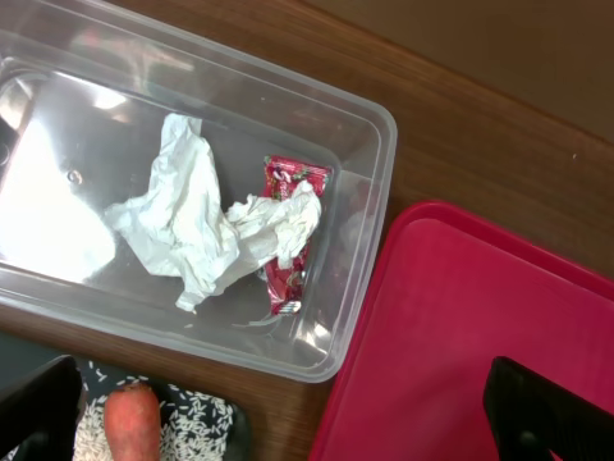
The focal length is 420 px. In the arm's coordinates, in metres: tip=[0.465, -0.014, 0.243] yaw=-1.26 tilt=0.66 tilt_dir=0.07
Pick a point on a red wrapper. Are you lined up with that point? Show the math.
Red wrapper: pixel (288, 172)
Going straight down, the gripper lands at: (227, 327)
Offset right in the image: about 0.045 m
Offset up in the image: about 0.126 m
Image right, in the arm's axes = (cos(yaw), sin(yaw)) = (cos(-1.26), sin(-1.26)) = (0.306, -0.952)
Image up, in the arm's axes = (-sin(yaw), cos(yaw)) = (0.952, 0.306)
Move = offset right * image right + offset up * image up = 0.045 * (0.306, -0.952) + 0.126 * (0.952, 0.306) = (0.134, -0.004) m
New position = tip + move = (0.465, -0.014) + (0.134, -0.004) = (0.599, -0.018) m
Distance to move = sqrt(0.134^2 + (-0.004)^2) = 0.134 m
Lined up (within 0.02 m)? 0.134 >= 0.02, so no
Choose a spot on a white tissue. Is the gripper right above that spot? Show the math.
White tissue: pixel (200, 245)
Going straight down, the gripper lands at: (227, 327)
Offset right in the image: about -0.024 m
Offset up in the image: about 0.059 m
Image right, in the arm's axes = (cos(yaw), sin(yaw)) = (cos(-1.26), sin(-1.26)) = (0.306, -0.952)
Image up, in the arm's axes = (-sin(yaw), cos(yaw)) = (0.952, 0.306)
Move = offset right * image right + offset up * image up = -0.024 * (0.306, -0.952) + 0.059 * (0.952, 0.306) = (0.049, 0.041) m
New position = tip + move = (0.465, -0.014) + (0.049, 0.041) = (0.514, 0.027) m
Distance to move = sqrt(0.049^2 + 0.041^2) = 0.064 m
Lined up (within 0.02 m)? 0.064 >= 0.02, so no
